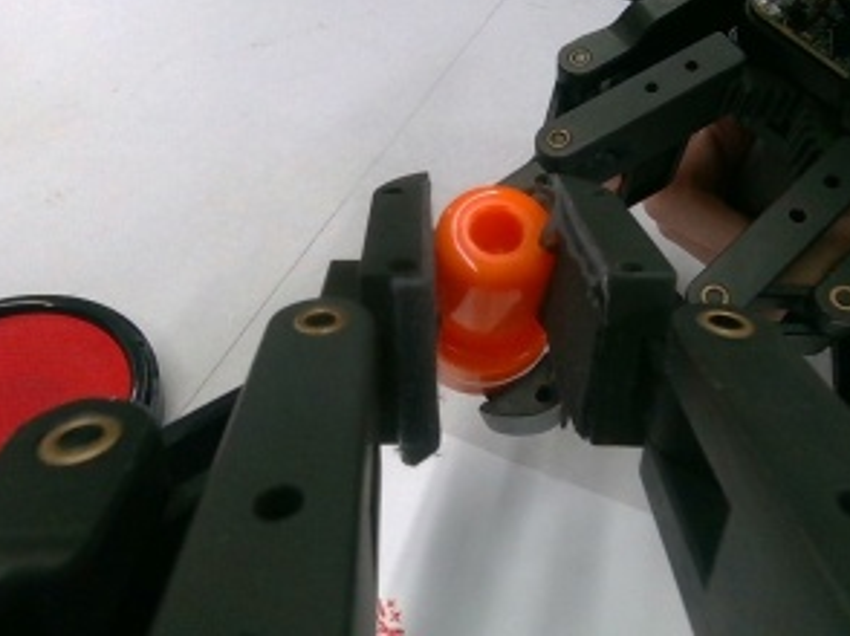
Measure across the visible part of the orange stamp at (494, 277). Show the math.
True size ≈ 3.3 cm
Edges: (492, 186), (497, 385)
Size in the image = √((497 − 492)² + (385 − 186)²) = 199 px
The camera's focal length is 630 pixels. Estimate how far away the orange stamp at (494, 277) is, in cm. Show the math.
Depth = focal length × true size ÷ size in the image = 630 × 3.3 ÷ 199 = 10.4 cm
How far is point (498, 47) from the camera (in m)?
0.345
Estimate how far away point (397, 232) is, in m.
0.088
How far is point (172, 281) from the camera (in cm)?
20.7
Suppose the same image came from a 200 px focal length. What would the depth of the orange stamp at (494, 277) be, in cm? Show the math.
Depth = focal length × true size ÷ size in the image = 200 × 3.3 ÷ 199 = 3.3 cm
